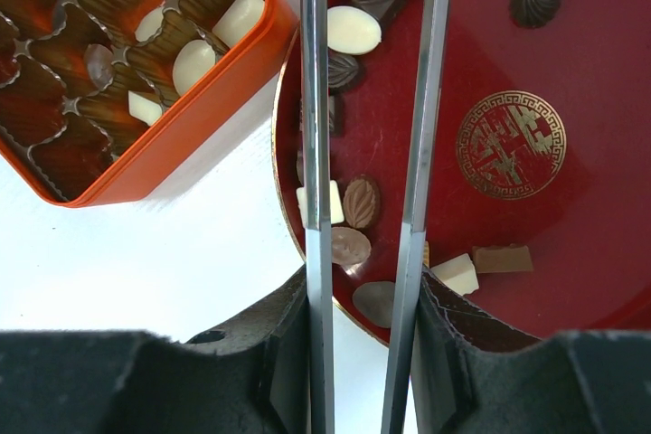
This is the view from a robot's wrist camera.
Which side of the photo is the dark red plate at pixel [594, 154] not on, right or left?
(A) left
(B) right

(A)

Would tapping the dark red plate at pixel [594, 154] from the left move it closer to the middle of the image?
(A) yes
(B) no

(B)

